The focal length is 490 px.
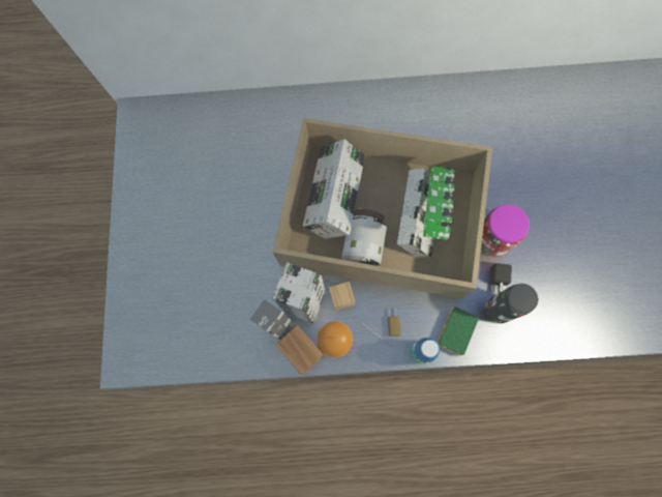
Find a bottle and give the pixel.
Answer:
[424, 350]

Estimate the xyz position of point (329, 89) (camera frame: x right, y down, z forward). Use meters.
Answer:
(-0.004, -0.387, 1.204)

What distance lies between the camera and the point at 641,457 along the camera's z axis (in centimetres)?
156.5

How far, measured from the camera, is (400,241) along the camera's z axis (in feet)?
3.320

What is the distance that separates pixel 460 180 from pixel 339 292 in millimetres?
383

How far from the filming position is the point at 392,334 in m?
1.026

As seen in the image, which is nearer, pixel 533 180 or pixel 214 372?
pixel 214 372

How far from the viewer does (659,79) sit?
3.870 ft

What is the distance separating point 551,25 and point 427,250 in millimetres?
551

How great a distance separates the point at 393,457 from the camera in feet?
5.218

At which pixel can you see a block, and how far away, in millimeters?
[299, 350], 994 millimeters

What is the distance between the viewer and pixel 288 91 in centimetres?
120.6

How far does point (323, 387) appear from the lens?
1.655 meters

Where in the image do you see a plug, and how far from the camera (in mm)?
(394, 325), 1031 mm

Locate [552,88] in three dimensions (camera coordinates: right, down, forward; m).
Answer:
(0.531, -0.382, 1.183)

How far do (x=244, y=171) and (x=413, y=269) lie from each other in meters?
0.450

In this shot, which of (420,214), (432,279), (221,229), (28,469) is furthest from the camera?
(28,469)

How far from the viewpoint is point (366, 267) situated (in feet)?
3.151

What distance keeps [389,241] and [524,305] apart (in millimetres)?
320

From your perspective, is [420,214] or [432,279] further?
[420,214]

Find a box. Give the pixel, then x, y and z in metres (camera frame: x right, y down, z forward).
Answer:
(271, 319), at (-0.106, 0.127, 0.883)
